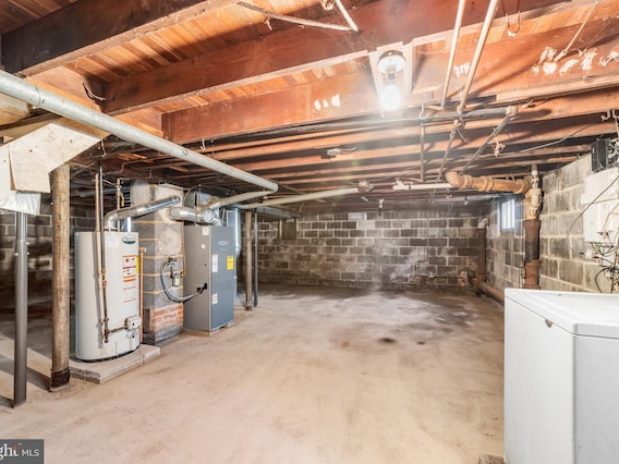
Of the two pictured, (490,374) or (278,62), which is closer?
(278,62)

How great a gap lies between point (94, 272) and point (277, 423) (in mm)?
2167

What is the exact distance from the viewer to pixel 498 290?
484 centimetres

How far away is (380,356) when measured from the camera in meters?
3.01

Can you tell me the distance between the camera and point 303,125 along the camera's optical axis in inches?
83.3

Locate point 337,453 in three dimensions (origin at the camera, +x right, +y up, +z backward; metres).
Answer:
(0.16, -1.27, -1.69)

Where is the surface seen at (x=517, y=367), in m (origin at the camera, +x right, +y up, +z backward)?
(0.91, -0.59, -1.26)

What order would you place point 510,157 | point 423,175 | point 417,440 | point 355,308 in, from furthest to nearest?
point 355,308
point 423,175
point 510,157
point 417,440

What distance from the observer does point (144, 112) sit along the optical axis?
2276mm

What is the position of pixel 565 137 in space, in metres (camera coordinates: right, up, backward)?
(1.96, 0.72, -2.20)

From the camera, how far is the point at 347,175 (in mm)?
3864

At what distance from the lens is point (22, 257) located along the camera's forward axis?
7.53 feet

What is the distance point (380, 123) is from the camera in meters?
2.08

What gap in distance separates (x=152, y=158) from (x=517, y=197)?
15.8ft

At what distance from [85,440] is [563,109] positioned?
361 cm

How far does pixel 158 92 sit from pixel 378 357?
2.91m

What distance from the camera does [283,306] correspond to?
17.3 feet

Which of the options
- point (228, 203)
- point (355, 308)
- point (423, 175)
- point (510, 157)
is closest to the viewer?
point (510, 157)

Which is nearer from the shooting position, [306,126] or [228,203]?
[306,126]

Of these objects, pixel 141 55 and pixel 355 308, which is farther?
pixel 355 308

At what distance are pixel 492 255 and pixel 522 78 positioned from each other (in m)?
4.87

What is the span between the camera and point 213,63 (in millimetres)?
1599

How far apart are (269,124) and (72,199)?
5.27 meters
